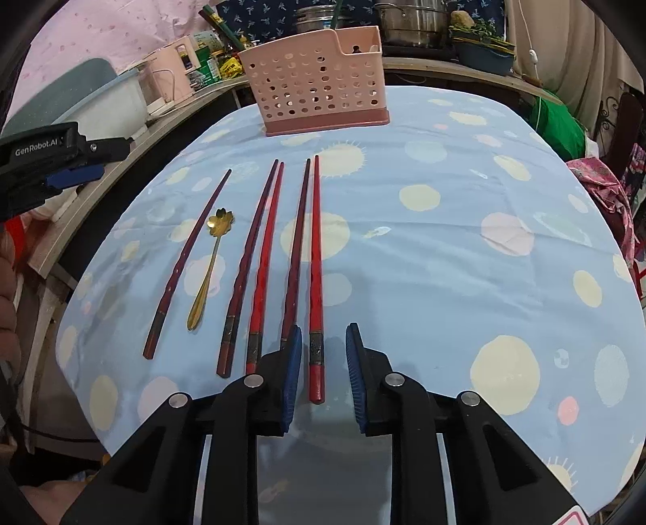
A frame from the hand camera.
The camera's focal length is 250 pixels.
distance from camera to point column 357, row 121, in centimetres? It's about 29.7cm away.
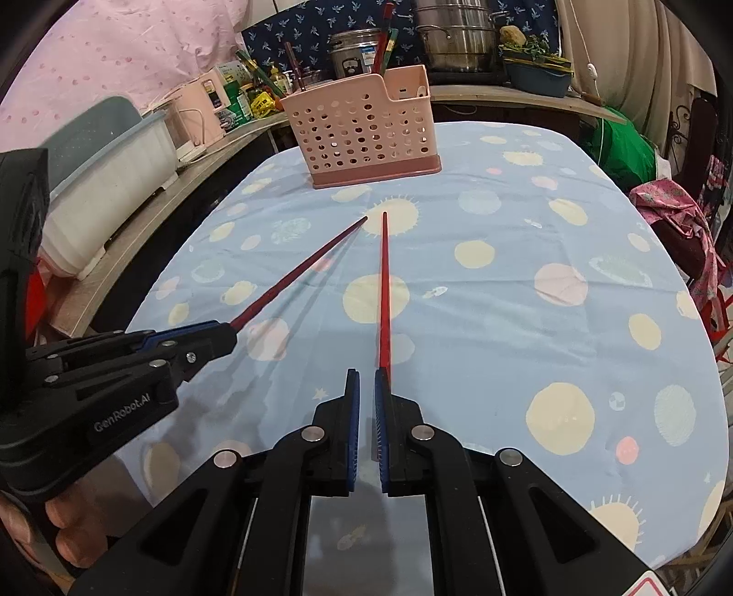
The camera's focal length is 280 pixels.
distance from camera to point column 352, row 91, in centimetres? It's about 26.2cm away.
